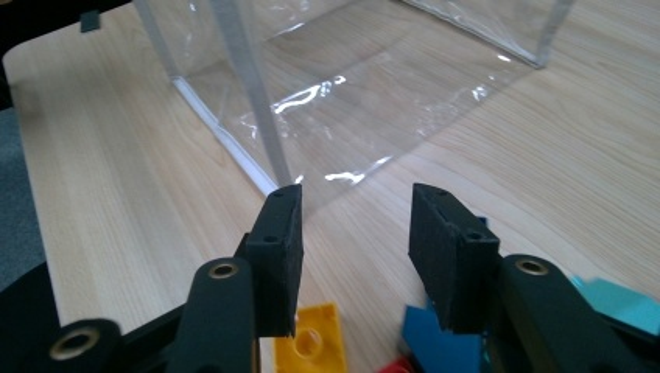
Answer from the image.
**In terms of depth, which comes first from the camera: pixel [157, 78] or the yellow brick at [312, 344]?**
yellow brick at [312, 344]

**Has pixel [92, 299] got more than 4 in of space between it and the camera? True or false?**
True.

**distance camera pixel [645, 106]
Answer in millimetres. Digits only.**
241

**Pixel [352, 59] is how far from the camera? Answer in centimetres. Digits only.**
30.5

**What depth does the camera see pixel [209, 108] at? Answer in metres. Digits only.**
0.284

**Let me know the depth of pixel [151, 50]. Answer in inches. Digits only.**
13.7

